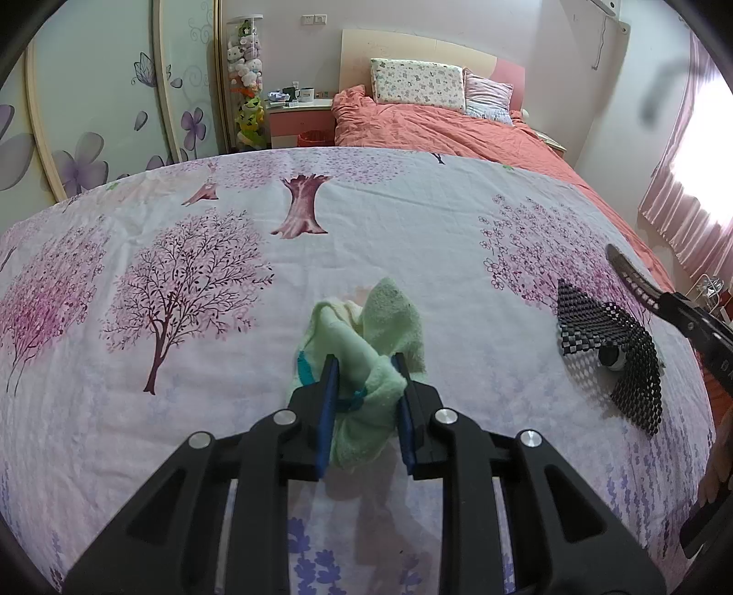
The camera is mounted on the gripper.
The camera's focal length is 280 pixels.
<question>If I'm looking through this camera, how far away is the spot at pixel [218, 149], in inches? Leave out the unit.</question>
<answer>64.5</answer>
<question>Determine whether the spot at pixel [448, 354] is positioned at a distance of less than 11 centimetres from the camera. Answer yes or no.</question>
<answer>no</answer>
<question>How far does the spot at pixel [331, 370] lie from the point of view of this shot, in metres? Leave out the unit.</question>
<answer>0.099</answer>
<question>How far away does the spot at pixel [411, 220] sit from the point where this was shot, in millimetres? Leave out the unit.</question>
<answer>212</answer>
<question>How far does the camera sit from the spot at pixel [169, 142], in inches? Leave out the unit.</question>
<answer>39.4</answer>
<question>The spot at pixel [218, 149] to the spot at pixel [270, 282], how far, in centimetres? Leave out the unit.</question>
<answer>209.5</answer>
